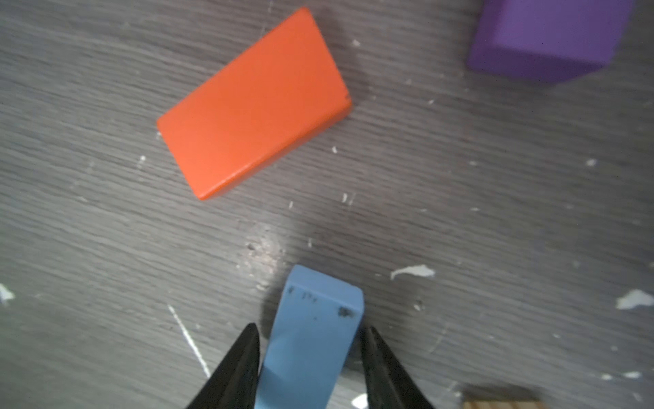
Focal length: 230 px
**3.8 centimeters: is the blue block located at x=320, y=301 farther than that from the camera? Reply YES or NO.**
YES.

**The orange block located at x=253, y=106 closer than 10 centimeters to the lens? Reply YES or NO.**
YES.

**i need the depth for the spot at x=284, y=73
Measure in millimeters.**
68 millimeters.

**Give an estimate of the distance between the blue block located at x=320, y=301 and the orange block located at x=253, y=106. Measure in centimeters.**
6.3 centimeters.

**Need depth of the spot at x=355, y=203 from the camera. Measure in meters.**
0.086 meters.

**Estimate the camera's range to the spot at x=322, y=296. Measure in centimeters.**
7.8 centimeters.

